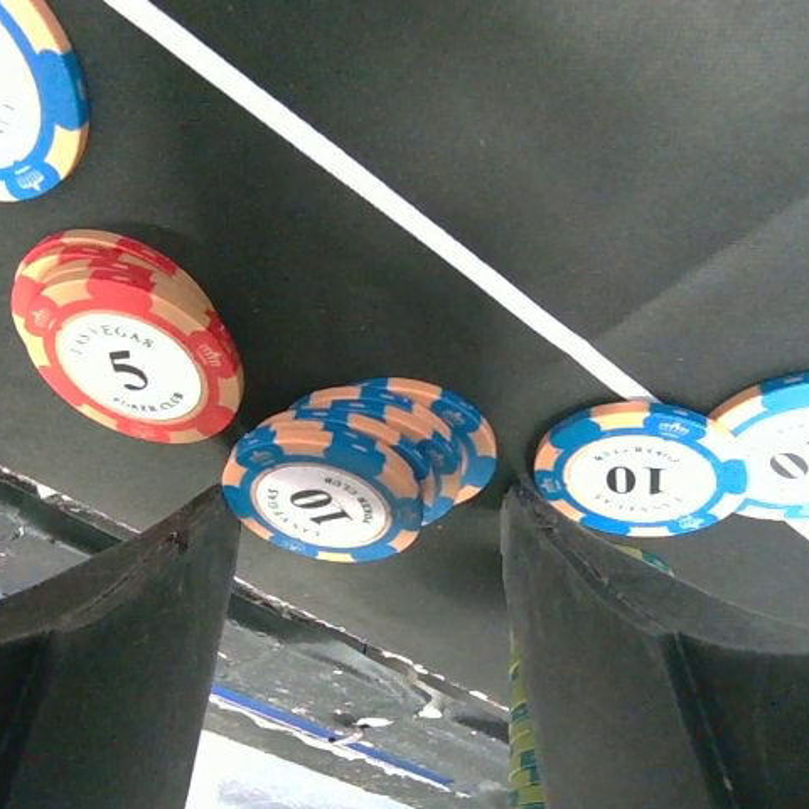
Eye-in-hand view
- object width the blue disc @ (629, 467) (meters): 0.039
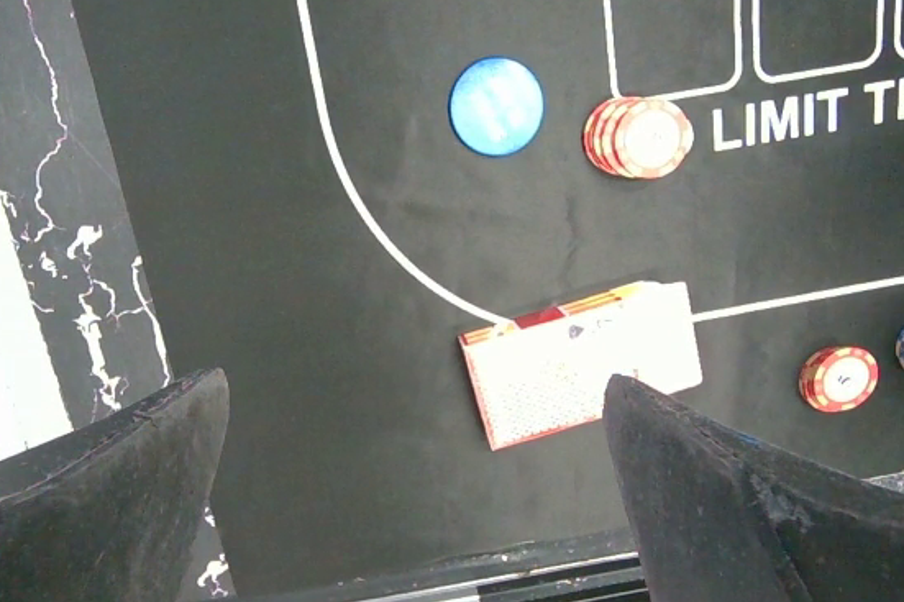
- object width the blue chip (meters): 0.048
